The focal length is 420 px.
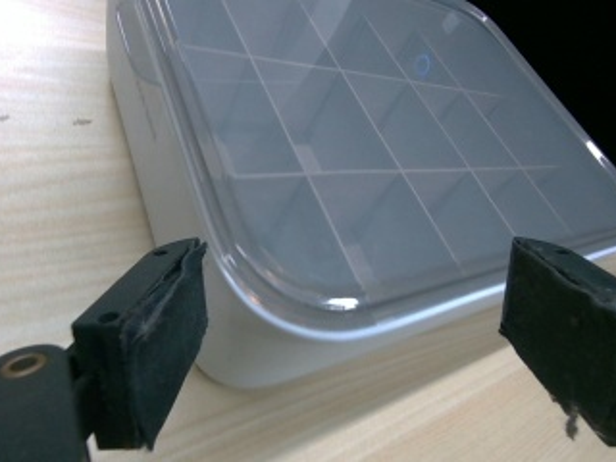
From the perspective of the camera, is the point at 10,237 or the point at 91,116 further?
the point at 91,116

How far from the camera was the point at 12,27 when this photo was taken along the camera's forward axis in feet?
0.777

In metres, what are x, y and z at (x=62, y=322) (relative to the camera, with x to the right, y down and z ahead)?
(-0.096, 0.036, 0.167)

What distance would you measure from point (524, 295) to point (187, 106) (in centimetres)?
12.2

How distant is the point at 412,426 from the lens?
209 millimetres

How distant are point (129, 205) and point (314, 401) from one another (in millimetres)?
130

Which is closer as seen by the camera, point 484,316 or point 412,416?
point 412,416

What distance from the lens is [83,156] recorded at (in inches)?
8.35

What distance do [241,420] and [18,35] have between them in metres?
0.237

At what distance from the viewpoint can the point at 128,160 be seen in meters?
0.222

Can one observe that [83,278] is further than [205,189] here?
Yes

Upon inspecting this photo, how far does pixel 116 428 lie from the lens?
0.067m

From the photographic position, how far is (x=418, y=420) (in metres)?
0.212

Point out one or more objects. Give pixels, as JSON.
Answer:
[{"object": "box", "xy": [368, 145]}]

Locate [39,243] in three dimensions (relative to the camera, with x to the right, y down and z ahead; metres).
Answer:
(-0.113, 0.005, 0.180)

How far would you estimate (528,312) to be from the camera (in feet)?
0.285

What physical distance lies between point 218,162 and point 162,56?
0.170 ft

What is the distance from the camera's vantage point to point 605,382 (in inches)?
2.62
